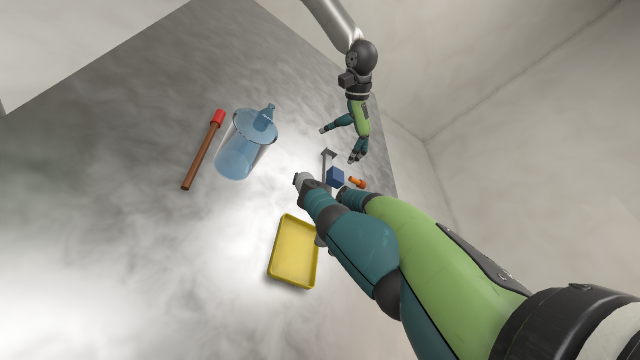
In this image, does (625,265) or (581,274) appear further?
(581,274)

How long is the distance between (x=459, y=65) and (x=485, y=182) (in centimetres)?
172.8

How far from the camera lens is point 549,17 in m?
2.91

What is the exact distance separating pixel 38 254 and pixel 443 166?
4333 mm

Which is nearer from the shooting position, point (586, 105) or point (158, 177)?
point (158, 177)

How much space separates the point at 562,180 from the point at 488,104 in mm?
1641

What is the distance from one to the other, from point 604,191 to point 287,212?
10.707ft

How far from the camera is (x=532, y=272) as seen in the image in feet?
7.95

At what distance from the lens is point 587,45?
2856mm

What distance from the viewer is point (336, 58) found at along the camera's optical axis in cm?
337.1

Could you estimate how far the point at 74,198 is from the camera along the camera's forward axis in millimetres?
362

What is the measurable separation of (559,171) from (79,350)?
3756 millimetres

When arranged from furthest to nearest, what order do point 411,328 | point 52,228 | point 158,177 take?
point 158,177 → point 52,228 → point 411,328

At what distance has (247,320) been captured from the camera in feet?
1.35

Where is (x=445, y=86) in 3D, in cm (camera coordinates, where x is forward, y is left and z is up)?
(362.3, -195.8, 145.9)

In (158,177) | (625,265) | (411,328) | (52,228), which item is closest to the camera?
(411,328)

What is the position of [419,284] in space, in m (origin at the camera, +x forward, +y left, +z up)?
(0.077, -0.033, -0.035)

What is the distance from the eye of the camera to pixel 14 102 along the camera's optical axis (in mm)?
1078

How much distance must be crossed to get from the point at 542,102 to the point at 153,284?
428.0 centimetres

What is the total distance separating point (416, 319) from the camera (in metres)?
0.07

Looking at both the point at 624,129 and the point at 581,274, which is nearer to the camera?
the point at 581,274

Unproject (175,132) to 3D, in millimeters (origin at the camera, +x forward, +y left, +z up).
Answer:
(525, 326, 107)

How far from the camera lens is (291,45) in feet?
3.78
